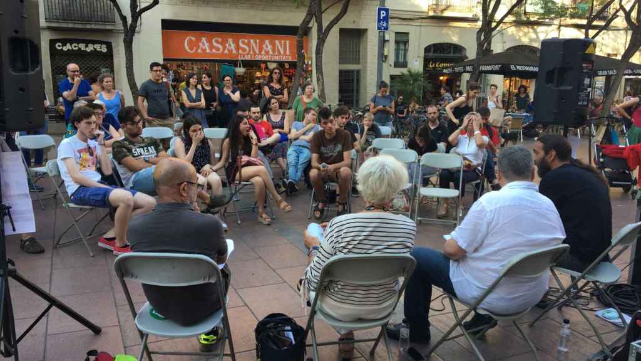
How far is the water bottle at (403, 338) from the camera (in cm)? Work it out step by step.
Endpoints: (402, 321), (405, 353)
Real size ~ 20.3 cm
Size in the image = sqrt((405 - 402)**2 + (353 - 321)**2) = 32 px
Focal length ~ 490 px
Depth = focal length * real size / size in the image = 490 * 20.3 / 32 = 310.8 cm
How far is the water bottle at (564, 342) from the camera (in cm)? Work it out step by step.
Endpoints: (566, 318), (561, 360)
Real size ~ 26.6 cm
Size in the image = sqrt((566 - 561)**2 + (360 - 318)**2) = 42 px
Depth = focal length * real size / size in the image = 490 * 26.6 / 42 = 310.3 cm
